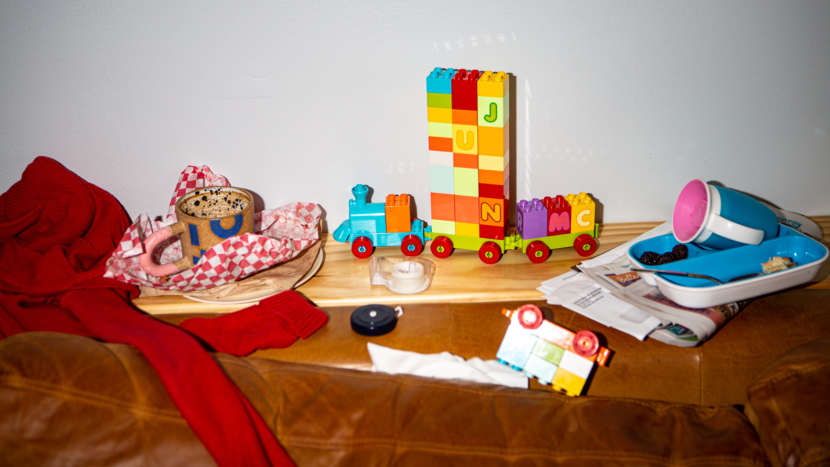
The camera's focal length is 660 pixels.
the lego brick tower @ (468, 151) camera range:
0.765 metres
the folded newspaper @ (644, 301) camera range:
0.711 metres
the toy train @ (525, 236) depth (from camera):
0.807 metres
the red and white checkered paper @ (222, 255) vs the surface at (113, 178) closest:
the red and white checkered paper @ (222, 255)
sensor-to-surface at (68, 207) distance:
0.796 metres
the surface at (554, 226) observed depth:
0.806 metres
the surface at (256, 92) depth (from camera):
0.806 metres
